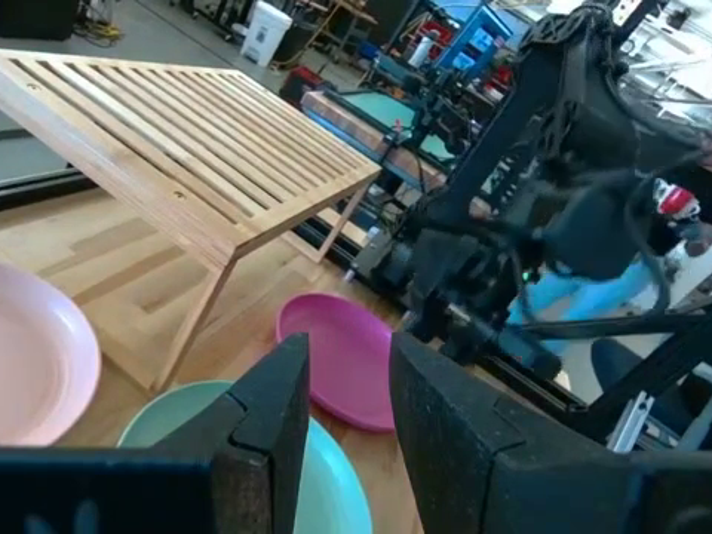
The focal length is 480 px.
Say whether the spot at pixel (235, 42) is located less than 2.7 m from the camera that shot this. No.
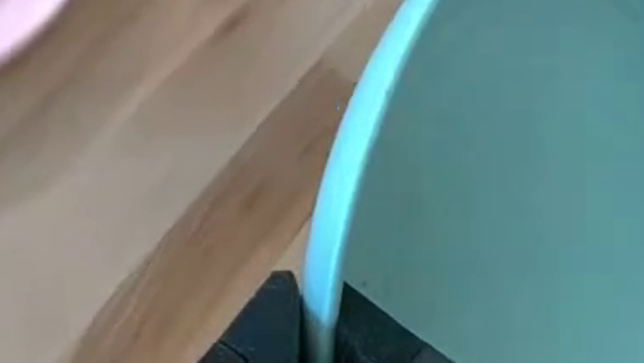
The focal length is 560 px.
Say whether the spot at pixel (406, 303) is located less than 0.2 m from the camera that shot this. Yes.
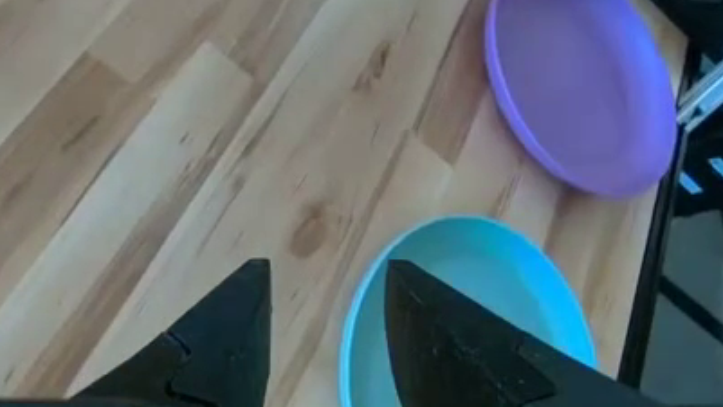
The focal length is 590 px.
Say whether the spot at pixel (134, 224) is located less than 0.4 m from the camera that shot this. Yes.
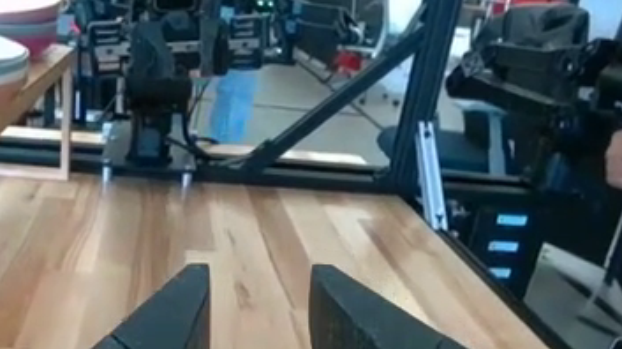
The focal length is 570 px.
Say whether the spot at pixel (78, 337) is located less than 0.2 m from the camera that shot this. No.
